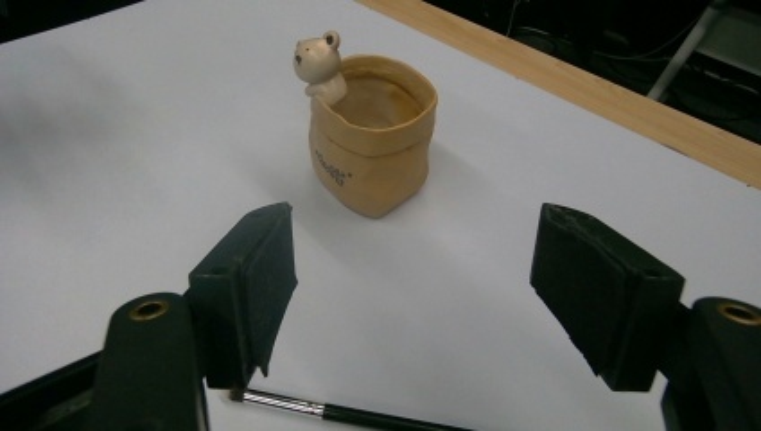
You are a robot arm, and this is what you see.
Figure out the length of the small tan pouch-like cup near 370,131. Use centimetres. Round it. 10 centimeters
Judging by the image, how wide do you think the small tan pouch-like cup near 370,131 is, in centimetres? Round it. 7 centimeters
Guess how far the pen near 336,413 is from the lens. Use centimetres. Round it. 19 centimeters
